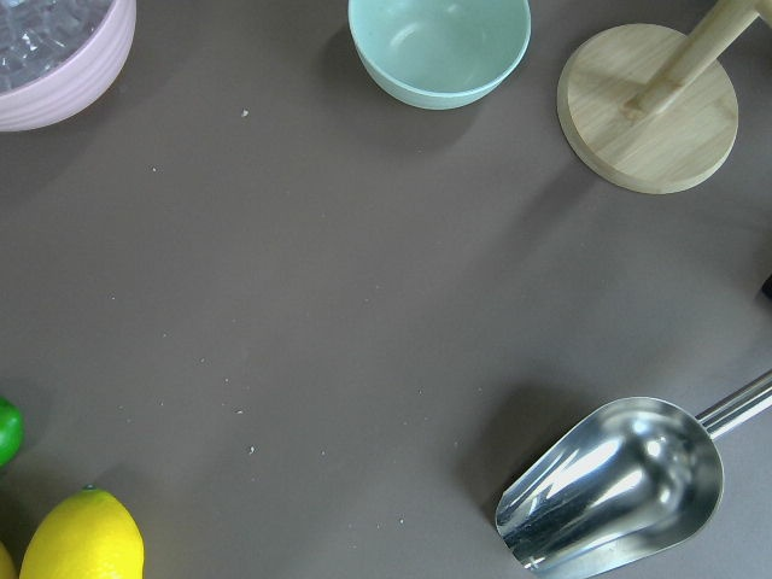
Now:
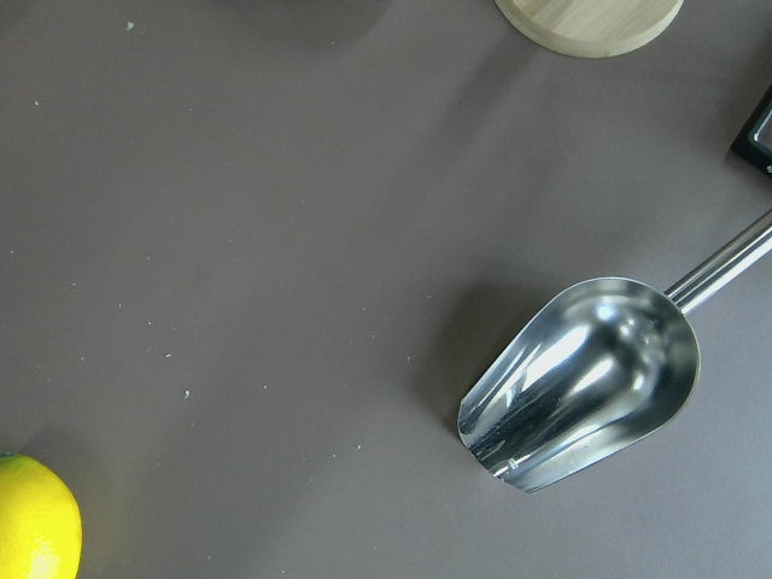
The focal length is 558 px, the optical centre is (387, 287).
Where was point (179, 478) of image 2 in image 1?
[234, 528]
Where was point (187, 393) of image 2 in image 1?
[252, 450]
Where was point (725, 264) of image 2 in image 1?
[752, 400]
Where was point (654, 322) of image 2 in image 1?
[683, 442]
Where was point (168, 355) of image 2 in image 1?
[239, 411]
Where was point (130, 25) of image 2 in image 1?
[245, 113]
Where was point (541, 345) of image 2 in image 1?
[578, 451]
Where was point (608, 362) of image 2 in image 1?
[638, 474]
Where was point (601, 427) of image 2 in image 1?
[626, 534]
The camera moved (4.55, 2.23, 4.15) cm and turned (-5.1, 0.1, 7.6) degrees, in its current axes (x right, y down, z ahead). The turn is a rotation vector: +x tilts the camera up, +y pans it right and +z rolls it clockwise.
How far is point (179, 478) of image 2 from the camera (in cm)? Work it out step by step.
Match in image 1: (234, 528)
Lens distortion: small
Without the rotation = (234, 528) rotated by (5.1, -0.1, -7.6) degrees = (267, 489)
Shift in x = 267 - 179 = 88 px
Pixels from centre = 267 - 387 = -120 px
Depth = (focal length · move right - pixels from centre · move ahead) / shift = (558 · 4.55 - (-120) · 4.15) / 88 = (2538.9 - (-498)) / 88 = 3036.9 / 88 = 34.5 cm
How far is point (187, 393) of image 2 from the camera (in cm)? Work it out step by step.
Match in image 1: (252, 450)
Lens distortion: small
Without the rotation = (252, 450) rotated by (5.1, -0.1, -7.6) degrees = (273, 413)
Shift in x = 273 - 187 = 86 px
Pixels from centre = 273 - 387 = -114 px
Depth = (focal length · move right - pixels from centre · move ahead) / shift = (558 · 4.55 - (-114) · 4.15) / 86 = (2538.9 - (-473.1)) / 86 = 3012 / 86 = 35.0 cm
